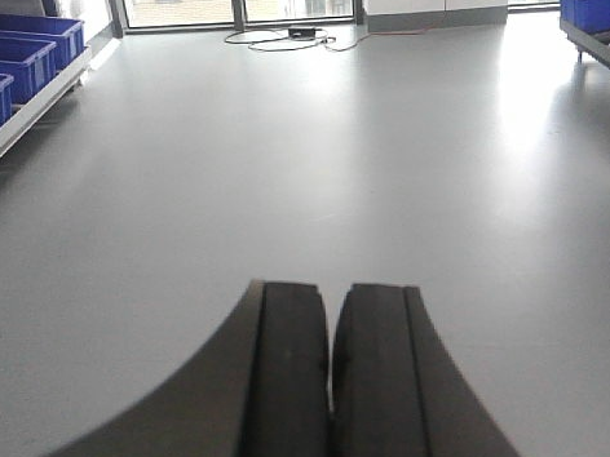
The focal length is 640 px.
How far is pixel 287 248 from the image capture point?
5.786 ft

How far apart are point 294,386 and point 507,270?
5.523ft

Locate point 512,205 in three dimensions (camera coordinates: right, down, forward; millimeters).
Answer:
(644, -70, 1970)

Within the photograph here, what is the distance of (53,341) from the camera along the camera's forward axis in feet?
4.939

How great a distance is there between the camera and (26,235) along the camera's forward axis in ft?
6.661

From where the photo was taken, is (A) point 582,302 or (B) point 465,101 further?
(B) point 465,101

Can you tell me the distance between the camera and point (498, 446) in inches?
3.35

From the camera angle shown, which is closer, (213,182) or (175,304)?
(175,304)

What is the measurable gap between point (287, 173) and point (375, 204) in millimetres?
363

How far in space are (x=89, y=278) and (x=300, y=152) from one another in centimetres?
97.6

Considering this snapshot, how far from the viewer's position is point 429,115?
277.3cm

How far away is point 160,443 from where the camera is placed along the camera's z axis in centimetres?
7.7

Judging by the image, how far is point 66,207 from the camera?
7.153ft

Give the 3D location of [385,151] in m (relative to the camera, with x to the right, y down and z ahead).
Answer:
(0.309, -0.294, 2.415)

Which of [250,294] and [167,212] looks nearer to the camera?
[250,294]

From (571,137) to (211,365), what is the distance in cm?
247.3

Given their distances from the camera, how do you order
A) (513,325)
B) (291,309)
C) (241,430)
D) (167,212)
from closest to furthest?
(241,430), (291,309), (513,325), (167,212)

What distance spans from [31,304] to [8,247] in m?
0.427

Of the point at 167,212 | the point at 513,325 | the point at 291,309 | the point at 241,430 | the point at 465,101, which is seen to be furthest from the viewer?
the point at 465,101

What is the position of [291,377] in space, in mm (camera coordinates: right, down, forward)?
(-2, 23, 100)

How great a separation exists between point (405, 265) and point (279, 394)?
5.408 ft

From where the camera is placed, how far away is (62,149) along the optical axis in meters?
2.597

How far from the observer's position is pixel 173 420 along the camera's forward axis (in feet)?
0.272
